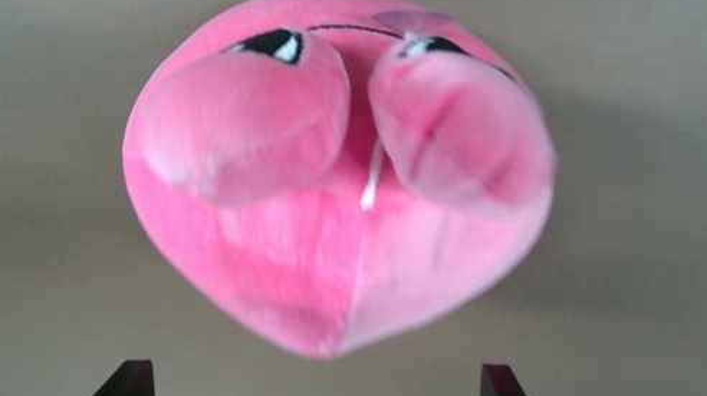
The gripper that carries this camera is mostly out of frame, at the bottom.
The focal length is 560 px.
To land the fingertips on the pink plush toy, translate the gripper 0.00 metres left, 0.05 metres up and 0.02 metres forward.
